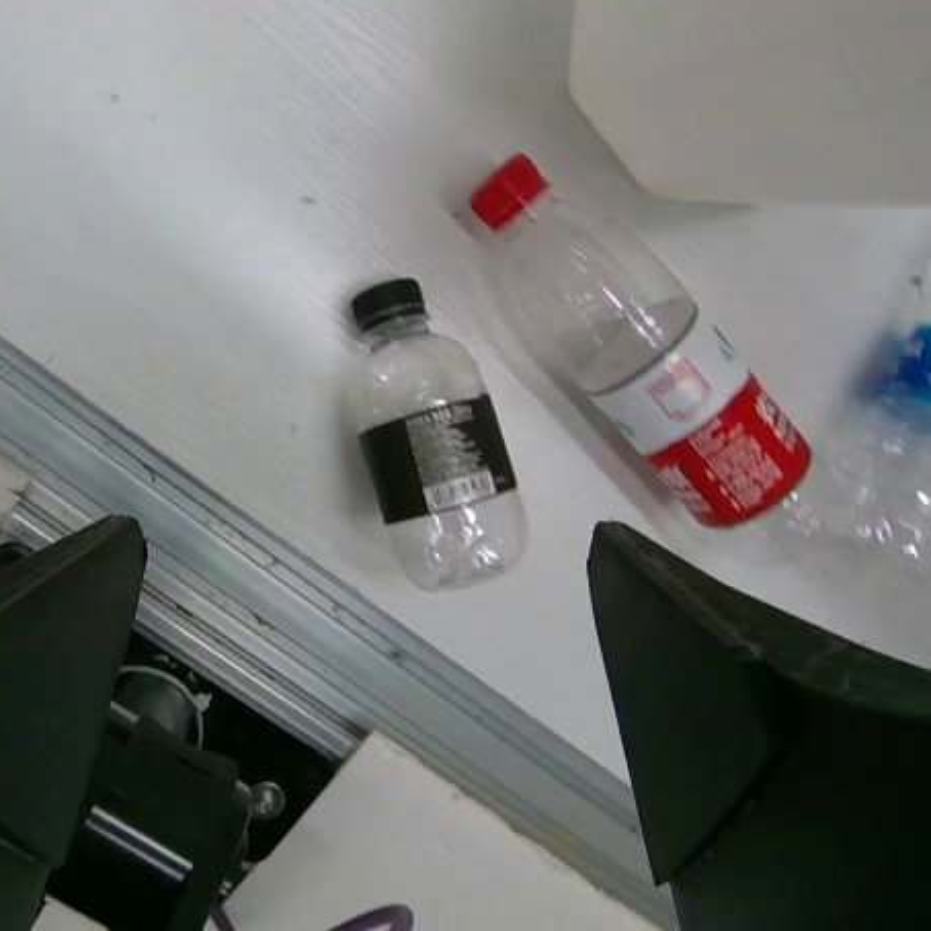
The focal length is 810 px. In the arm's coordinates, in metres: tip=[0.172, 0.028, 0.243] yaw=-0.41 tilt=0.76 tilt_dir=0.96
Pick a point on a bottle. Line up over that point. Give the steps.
Bottle: at (421, 407)
Going straight down, the gripper lands at: (288, 408)
Gap right in the picture: about 0.051 m
Gap up in the picture: about 0.006 m
Picture right, in the arm's axes = (cos(yaw), sin(yaw)) = (cos(-0.41), sin(-0.41)) = (0.917, -0.399)
Picture up, in the arm's axes = (-sin(yaw), cos(yaw)) = (0.399, 0.917)
Move = gap right * picture right + gap up * picture up = 0.051 * (0.917, -0.399) + 0.006 * (0.399, 0.917) = (0.049, -0.015) m
New position = tip + move = (0.172, 0.028) + (0.049, -0.015) = (0.221, 0.013) m
Distance to move = sqrt(0.049^2 + (-0.015)^2) = 0.051 m
Lined up before the move (within 0.02 m)? 0.051 >= 0.02, so no
